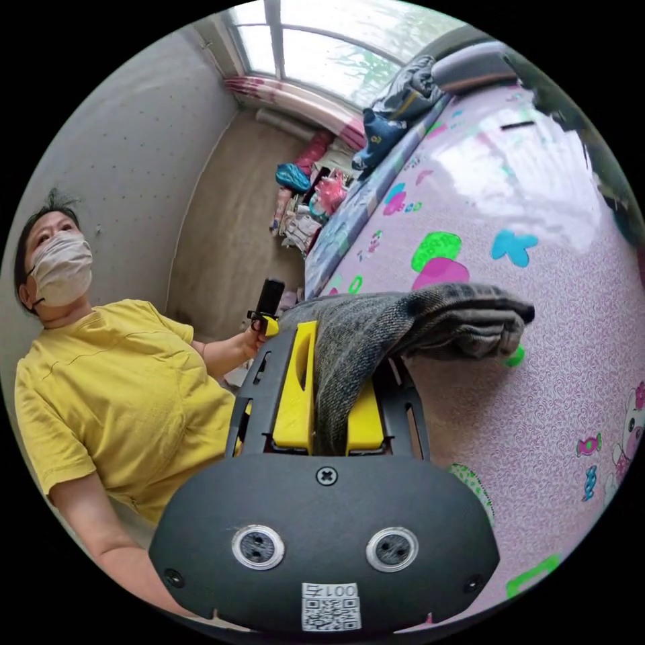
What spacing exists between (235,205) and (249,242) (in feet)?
2.292

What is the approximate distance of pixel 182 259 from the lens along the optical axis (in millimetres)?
2800

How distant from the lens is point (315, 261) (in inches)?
52.81

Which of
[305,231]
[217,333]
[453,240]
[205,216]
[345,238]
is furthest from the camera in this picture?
[217,333]

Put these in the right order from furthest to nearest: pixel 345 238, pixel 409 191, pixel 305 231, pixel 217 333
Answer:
pixel 217 333 → pixel 305 231 → pixel 345 238 → pixel 409 191

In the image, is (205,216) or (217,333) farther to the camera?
(217,333)

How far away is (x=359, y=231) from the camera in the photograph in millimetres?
894

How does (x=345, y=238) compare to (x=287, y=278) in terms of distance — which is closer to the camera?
(x=345, y=238)

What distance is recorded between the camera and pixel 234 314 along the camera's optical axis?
3.584 metres

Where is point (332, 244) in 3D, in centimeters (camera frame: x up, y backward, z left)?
(51.6, -108.3, -4.9)

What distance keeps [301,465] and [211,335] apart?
4528 mm

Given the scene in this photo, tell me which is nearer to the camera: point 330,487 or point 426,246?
point 330,487

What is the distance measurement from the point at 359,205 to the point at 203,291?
11.286 feet

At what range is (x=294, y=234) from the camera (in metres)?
1.979

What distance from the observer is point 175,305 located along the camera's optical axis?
10.687ft

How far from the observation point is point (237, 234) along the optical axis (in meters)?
2.767

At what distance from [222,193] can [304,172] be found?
4.726 ft

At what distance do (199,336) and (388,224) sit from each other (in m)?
4.355

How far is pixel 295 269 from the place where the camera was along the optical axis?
10.461 ft

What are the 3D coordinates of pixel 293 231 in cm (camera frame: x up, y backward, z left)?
(112.2, -197.5, 35.9)

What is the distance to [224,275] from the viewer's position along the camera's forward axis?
3.117 meters

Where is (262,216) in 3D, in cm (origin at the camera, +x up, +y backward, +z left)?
(185.8, -267.3, 102.0)

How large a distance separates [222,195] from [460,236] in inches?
137.85
